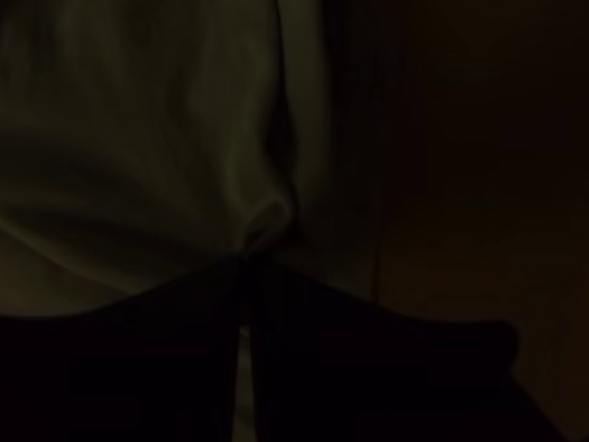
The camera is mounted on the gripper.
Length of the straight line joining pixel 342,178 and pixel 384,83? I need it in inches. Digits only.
1.6
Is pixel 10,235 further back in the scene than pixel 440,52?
no
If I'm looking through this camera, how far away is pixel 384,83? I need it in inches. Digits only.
5.1
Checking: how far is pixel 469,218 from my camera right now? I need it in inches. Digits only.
5.4
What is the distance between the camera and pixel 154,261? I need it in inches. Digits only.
4.5
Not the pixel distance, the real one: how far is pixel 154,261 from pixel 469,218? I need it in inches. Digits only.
4.4
